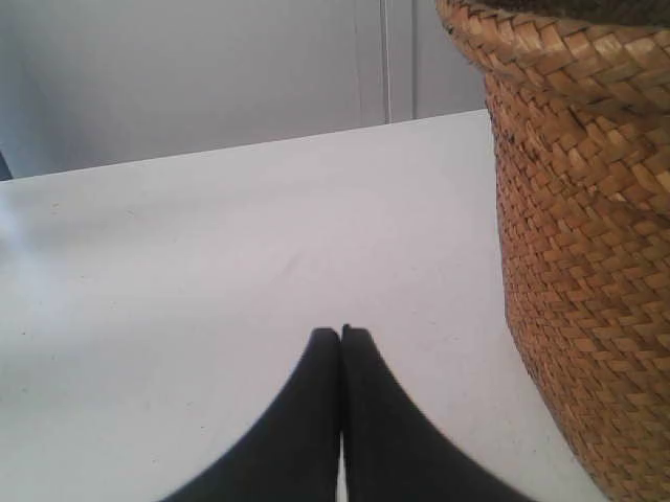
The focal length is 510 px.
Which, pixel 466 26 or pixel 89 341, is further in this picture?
pixel 89 341

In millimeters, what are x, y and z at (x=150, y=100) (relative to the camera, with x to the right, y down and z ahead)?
(-346, -241, 981)

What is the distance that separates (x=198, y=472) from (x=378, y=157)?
45.5 cm

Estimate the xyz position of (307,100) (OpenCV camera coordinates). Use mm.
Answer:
(-52, -251, 1016)

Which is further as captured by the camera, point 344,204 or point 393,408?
point 344,204

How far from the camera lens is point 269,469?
66mm

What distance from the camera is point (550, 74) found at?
5.76 inches

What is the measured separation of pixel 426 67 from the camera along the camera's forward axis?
1002 mm

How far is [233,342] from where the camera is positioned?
0.38 meters

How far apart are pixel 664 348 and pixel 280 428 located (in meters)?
0.16

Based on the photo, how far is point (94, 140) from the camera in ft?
3.33

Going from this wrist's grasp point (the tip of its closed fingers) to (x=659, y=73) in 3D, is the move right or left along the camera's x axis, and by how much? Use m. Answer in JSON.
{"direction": "right", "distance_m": 0.076}

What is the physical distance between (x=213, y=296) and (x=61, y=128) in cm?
74.2

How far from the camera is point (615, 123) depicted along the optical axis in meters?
0.15

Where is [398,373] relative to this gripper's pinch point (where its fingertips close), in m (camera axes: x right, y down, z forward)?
(0.040, 0.061, 0.209)

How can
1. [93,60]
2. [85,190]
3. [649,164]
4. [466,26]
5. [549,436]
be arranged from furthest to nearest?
[93,60] > [85,190] > [549,436] > [466,26] > [649,164]

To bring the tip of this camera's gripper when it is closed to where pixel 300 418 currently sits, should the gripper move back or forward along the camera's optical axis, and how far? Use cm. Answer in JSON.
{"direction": "back", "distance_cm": 4.1}

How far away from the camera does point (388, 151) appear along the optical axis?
67.5cm

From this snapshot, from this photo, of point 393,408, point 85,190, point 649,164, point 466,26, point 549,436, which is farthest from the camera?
point 85,190

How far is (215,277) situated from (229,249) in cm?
4.6

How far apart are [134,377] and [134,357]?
2.1 cm

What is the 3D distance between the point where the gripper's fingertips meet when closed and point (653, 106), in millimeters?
101

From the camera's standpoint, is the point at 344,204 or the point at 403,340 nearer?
the point at 403,340

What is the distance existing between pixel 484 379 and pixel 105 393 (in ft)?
0.81

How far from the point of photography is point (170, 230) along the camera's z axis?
0.54 m

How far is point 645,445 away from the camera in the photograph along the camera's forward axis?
20.2cm

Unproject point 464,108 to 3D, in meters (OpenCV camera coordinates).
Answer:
(0.267, -0.244, 1.055)
